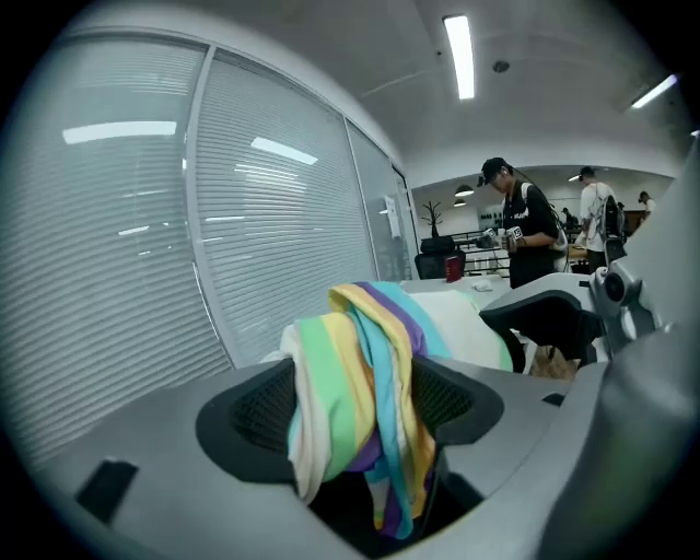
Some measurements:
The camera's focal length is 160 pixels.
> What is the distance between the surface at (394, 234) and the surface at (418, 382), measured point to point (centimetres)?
Approximately 173 centimeters
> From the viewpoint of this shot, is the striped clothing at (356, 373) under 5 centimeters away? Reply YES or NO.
NO
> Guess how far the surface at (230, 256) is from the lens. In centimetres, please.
Approximately 45 centimeters
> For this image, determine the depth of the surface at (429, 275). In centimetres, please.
Approximately 156 centimeters
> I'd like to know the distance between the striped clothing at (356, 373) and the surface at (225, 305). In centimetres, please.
Approximately 51 centimeters
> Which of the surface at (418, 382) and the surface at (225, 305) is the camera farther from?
The surface at (225, 305)
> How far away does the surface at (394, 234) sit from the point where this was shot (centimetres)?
Approximately 167 centimeters
